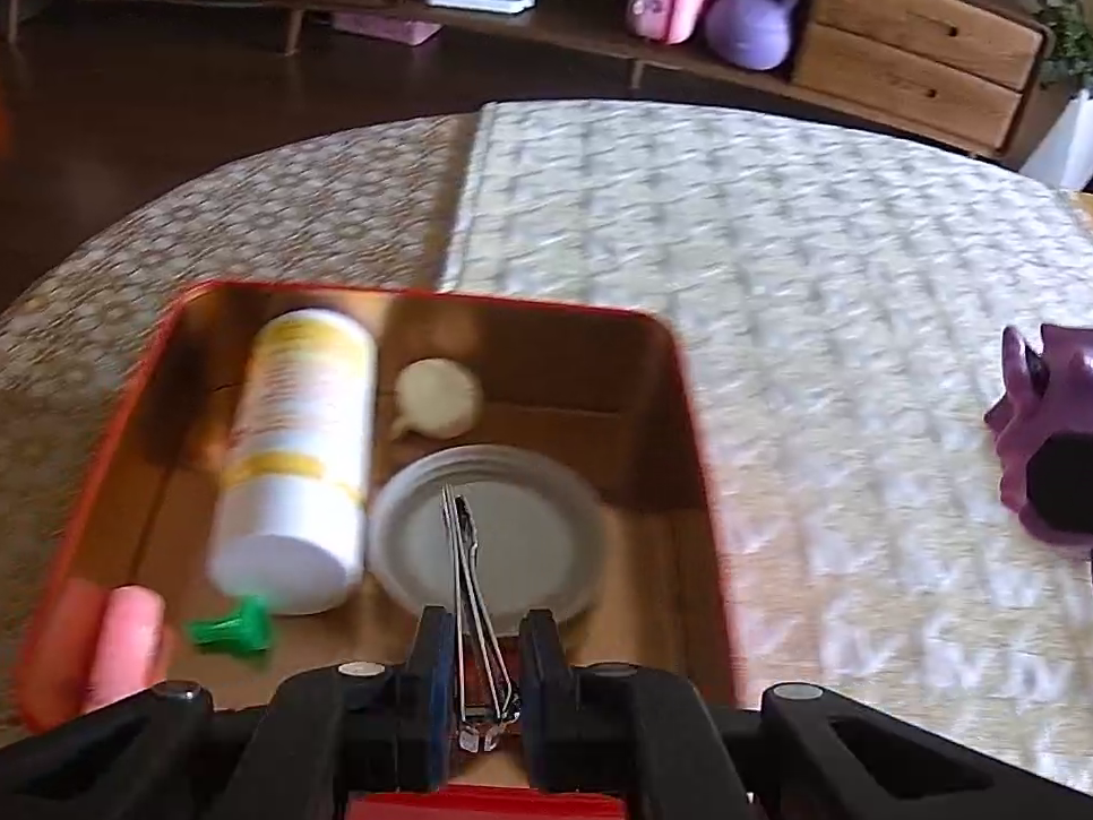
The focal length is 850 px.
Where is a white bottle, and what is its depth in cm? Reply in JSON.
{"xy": [295, 471], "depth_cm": 25.5}
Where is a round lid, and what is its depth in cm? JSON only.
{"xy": [540, 537], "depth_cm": 27.3}
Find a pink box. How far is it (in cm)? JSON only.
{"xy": [409, 32], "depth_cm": 186.1}
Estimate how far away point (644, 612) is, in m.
0.284
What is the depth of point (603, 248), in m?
0.450
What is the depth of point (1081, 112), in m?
1.371
